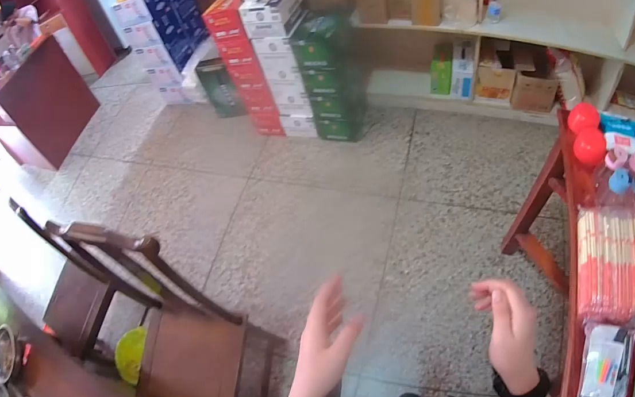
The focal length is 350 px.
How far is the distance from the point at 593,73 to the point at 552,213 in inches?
32.04

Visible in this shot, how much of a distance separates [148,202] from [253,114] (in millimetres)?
857

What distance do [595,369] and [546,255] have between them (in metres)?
0.902

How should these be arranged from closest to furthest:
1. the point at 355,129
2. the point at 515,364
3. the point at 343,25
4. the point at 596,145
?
the point at 515,364 < the point at 596,145 < the point at 343,25 < the point at 355,129

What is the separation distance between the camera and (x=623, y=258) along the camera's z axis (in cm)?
48.4

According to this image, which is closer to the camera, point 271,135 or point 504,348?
point 504,348

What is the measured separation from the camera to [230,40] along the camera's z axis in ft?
5.049

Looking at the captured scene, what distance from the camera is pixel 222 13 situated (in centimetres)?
139.5

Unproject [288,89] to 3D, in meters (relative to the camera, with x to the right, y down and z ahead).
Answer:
(-0.157, -0.548, 1.722)

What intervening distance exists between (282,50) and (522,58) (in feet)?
4.003

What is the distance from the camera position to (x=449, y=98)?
178.9cm

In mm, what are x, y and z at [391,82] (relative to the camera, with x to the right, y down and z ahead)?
(409, -660, 1901)

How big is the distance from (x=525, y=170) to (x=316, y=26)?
124.0cm

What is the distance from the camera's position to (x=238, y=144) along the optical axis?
212.2cm

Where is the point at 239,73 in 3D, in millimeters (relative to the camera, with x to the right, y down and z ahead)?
(-410, -636, 1707)

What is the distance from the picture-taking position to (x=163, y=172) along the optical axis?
7.094 feet

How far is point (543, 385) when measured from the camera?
0.975 feet

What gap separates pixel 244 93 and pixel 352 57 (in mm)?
619

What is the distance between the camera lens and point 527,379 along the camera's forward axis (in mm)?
298

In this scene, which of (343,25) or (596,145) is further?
(343,25)

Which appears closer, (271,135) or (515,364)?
(515,364)

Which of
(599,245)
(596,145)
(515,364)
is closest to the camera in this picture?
(515,364)

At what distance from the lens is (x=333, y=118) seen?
1.806 metres
